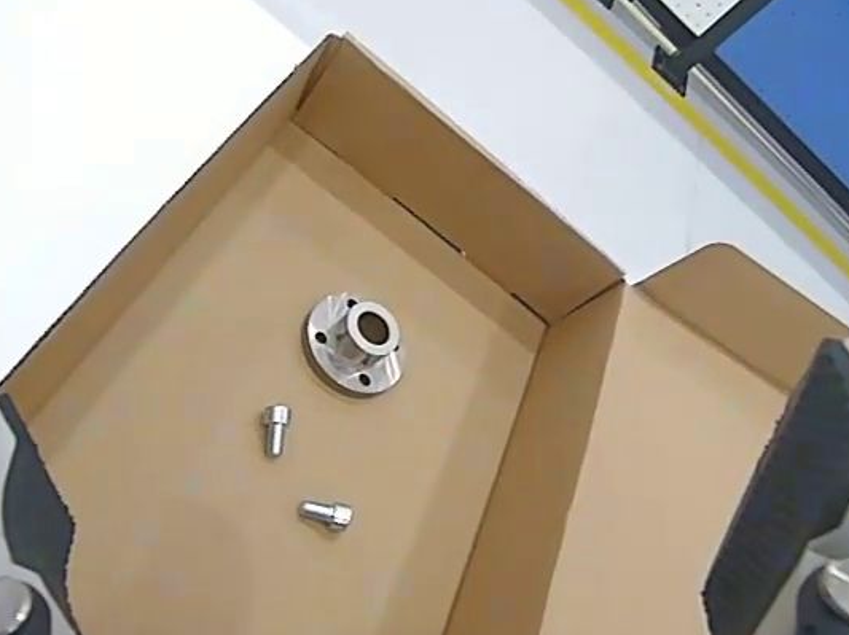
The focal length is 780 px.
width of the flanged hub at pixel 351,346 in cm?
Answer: 4.5 centimetres
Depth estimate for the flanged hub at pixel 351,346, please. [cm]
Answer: 35.4 centimetres
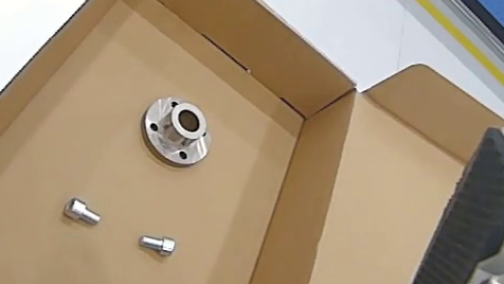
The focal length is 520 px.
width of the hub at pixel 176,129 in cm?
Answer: 4.6 centimetres
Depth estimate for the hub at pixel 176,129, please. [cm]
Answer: 35.2 centimetres
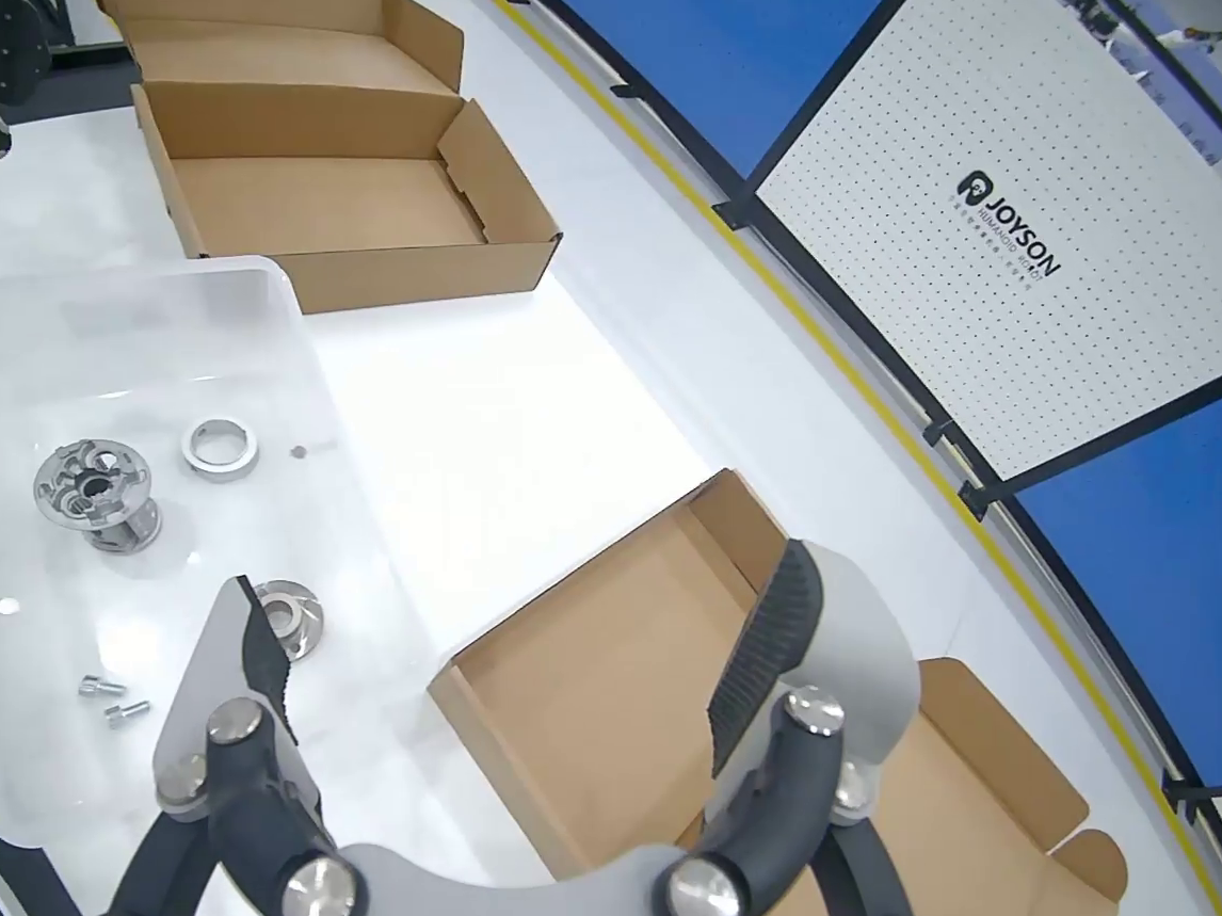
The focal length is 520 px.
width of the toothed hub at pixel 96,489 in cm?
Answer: 6.9 centimetres
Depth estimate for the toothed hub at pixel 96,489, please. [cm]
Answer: 28.0 centimetres
